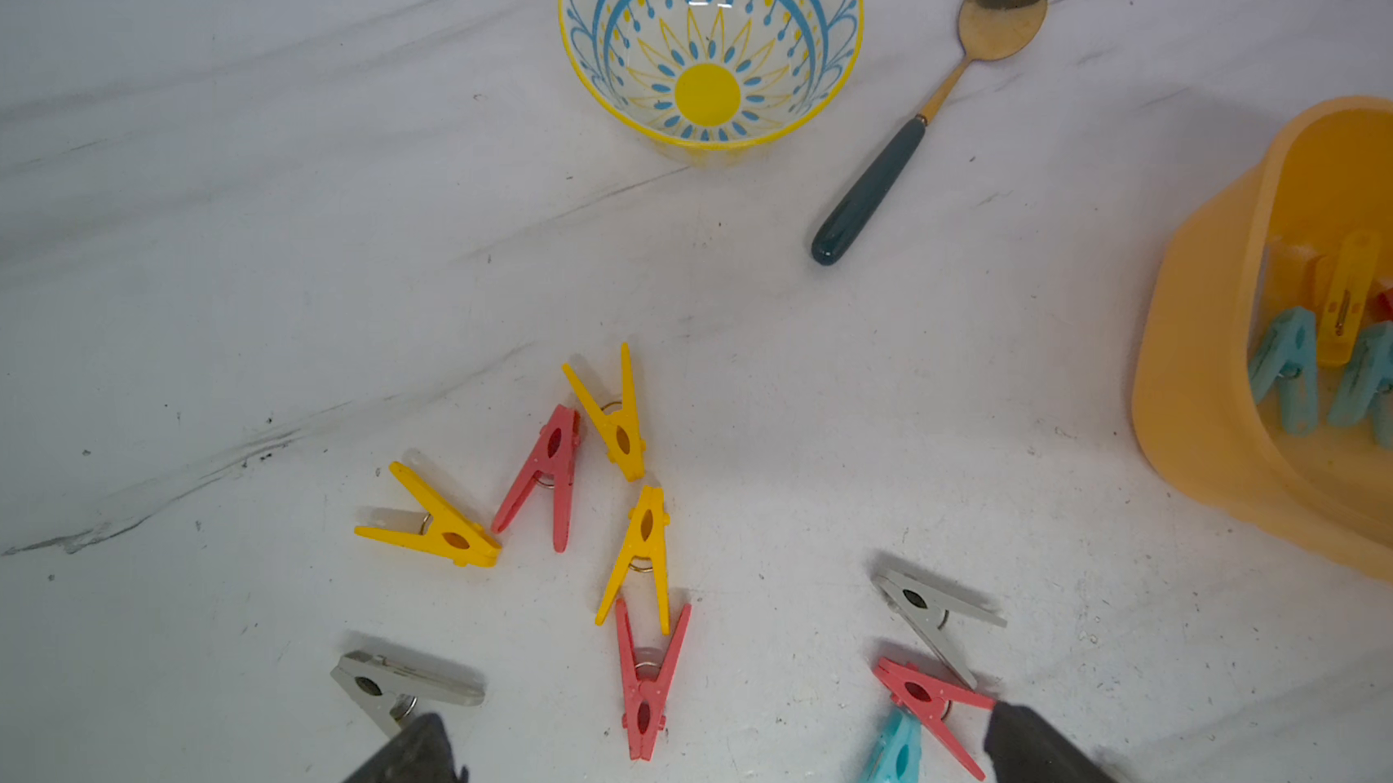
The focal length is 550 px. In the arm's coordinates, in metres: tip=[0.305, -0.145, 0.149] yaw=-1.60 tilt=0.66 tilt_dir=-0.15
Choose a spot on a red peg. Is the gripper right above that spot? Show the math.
Red peg: at (648, 683)
Where the gripper would land: (673, 618)
Error right in the picture ≈ -0.010 m
Error up in the picture ≈ -0.022 m
Picture right, in the arm's axes = (cos(yaw), sin(yaw)) = (cos(-1.60), sin(-1.60)) = (-0.029, -1.000)
Picture up, in the arm's axes = (-sin(yaw), cos(yaw)) = (1.000, -0.029)
Move = error right × picture right + error up × picture up = -0.010 × (-0.029, -1.000) + (-0.022) × (1.000, -0.029) = (-0.022, 0.011) m
Goal = tip + move = (0.305, -0.145) + (-0.022, 0.011) = (0.283, -0.134) m
Distance to move = √((-0.022)² + 0.011²) = 0.025 m
Lined up (within 0.02 m)? 0.025 ≥ 0.02, so no
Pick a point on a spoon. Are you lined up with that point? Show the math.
Spoon: at (899, 175)
Where the gripper would land: (673, 618)
Error right in the picture ≈ 0.108 m
Error up in the picture ≈ 0.190 m
Picture right, in the arm's axes = (cos(yaw), sin(yaw)) = (cos(-1.60), sin(-1.60)) = (-0.029, -1.000)
Picture up, in the arm's axes = (-sin(yaw), cos(yaw)) = (1.000, -0.029)
Move = error right × picture right + error up × picture up = 0.108 × (-0.029, -1.000) + 0.190 × (1.000, -0.029) = (0.187, -0.114) m
Goal = tip + move = (0.305, -0.145) + (0.187, -0.114) = (0.492, -0.259) m
Distance to move = √(0.187² + (-0.114)²) = 0.219 m
Lined up (within 0.02 m)? 0.219 ≥ 0.02, so no
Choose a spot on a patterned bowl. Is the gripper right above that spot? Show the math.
Patterned bowl: at (707, 40)
Where the gripper would land: (673, 618)
Error right in the picture ≈ 0.014 m
Error up in the picture ≈ 0.247 m
Picture right, in the arm's axes = (cos(yaw), sin(yaw)) = (cos(-1.60), sin(-1.60)) = (-0.029, -1.000)
Picture up, in the arm's axes = (-sin(yaw), cos(yaw)) = (1.000, -0.029)
Move = error right × picture right + error up × picture up = 0.014 × (-0.029, -1.000) + 0.247 × (1.000, -0.029) = (0.247, -0.021) m
Goal = tip + move = (0.305, -0.145) + (0.247, -0.021) = (0.552, -0.166) m
Distance to move = √(0.247² + (-0.021)²) = 0.248 m
Lined up (within 0.02 m)? 0.248 ≥ 0.02, so no
